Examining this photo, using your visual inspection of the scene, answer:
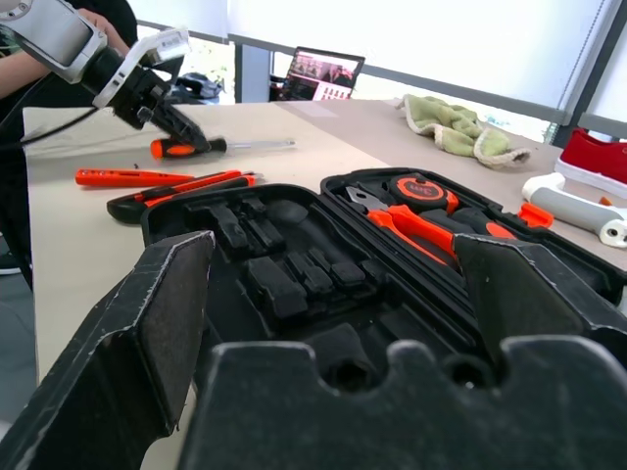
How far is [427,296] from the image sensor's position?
0.230m

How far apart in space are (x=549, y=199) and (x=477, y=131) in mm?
260

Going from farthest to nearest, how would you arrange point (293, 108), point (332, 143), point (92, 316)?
point (293, 108) → point (332, 143) → point (92, 316)

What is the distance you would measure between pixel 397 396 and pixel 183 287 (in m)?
0.049

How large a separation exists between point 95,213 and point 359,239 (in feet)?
0.720

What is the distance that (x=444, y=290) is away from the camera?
0.232 m

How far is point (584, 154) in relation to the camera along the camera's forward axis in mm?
461

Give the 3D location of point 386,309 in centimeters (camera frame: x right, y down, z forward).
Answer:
(4.8, 4.7, 23.7)

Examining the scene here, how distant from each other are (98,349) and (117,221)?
28.7cm

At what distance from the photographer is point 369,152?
0.532 meters

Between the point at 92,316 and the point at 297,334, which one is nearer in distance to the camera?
the point at 92,316

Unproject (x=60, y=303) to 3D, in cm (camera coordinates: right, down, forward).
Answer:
(-15.0, 4.2, 23.0)

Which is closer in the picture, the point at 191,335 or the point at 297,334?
the point at 191,335

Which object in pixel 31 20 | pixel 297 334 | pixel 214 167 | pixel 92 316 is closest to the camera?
pixel 92 316

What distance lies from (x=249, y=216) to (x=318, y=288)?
4.32 inches

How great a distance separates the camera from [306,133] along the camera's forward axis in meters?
0.577

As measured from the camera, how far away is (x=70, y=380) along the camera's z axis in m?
0.054

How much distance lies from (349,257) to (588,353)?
0.225 m

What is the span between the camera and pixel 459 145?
558mm

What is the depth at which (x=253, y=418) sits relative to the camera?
0.043 metres

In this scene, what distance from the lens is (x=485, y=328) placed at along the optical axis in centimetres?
8.5

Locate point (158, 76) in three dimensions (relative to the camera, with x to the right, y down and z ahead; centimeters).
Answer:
(-14.5, -15.0, 36.7)

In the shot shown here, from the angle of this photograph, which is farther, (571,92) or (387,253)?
(571,92)
